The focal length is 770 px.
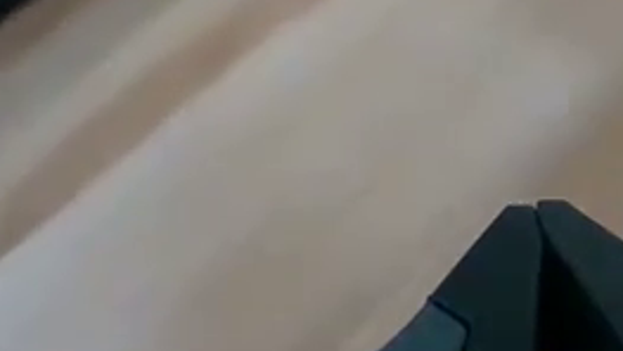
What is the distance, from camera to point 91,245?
0.793 ft

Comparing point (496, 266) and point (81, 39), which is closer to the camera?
point (496, 266)

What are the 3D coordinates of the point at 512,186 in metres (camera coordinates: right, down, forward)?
(0.066, 0.004, 0.247)

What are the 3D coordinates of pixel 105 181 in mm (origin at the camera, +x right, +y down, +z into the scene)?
(-59, 1, 243)

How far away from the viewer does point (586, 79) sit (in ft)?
0.827

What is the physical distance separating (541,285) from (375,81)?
17.7 centimetres

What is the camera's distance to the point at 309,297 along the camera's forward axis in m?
0.242

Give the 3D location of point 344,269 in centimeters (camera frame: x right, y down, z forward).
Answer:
(1.1, 2.9, 24.3)

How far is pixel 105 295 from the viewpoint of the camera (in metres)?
0.240

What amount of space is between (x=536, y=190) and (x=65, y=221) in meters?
0.144

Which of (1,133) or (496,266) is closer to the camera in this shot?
(496,266)

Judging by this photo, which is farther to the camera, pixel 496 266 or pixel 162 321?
pixel 162 321

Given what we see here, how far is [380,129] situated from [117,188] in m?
0.081

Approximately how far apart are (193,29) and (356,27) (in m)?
0.051

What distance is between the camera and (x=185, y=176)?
24.4 cm

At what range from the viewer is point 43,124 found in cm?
24.5

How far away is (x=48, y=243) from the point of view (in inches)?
9.50

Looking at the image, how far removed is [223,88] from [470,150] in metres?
0.081

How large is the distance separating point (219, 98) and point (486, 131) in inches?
3.39

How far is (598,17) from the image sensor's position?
0.835ft

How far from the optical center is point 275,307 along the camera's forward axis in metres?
0.241
